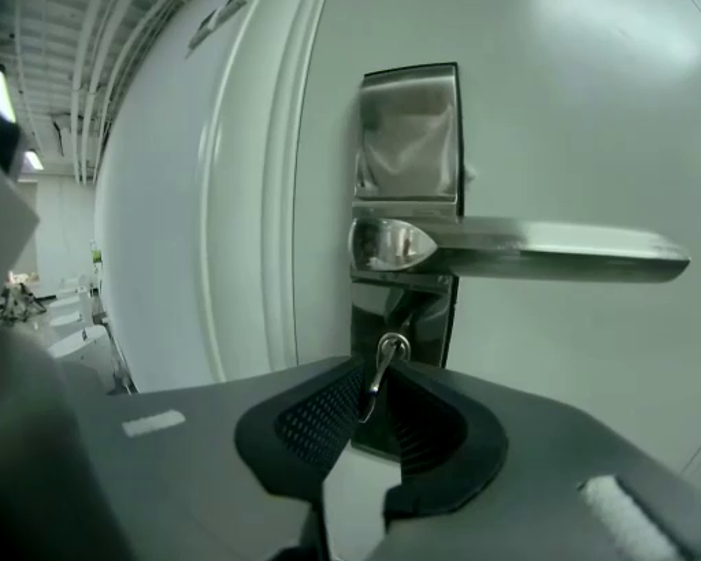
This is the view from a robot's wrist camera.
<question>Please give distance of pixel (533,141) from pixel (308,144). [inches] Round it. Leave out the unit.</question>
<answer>6</answer>
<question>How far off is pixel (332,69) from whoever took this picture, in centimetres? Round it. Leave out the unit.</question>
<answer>12</answer>
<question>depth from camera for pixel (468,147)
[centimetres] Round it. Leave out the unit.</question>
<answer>9</answer>
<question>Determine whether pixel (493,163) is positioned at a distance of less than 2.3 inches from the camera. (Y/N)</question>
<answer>N</answer>
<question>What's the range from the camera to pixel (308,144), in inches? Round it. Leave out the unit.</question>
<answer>5</answer>
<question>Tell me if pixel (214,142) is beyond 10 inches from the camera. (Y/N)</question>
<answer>N</answer>
